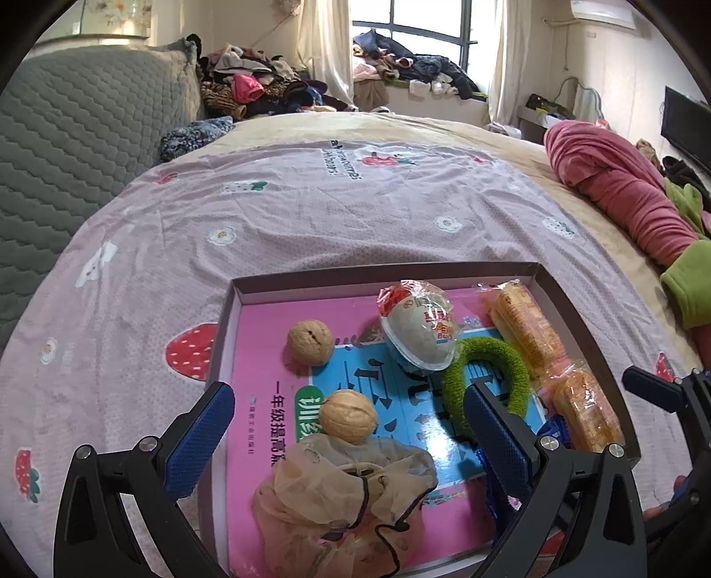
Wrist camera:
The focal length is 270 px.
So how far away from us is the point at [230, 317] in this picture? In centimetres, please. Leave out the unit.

19.6

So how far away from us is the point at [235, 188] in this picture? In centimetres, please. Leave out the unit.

37.5

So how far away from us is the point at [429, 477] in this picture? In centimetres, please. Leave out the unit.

11.0

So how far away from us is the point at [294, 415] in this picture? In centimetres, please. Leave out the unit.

16.6

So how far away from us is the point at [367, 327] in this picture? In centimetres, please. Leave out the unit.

21.5

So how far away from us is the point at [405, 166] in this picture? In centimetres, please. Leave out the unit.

45.9

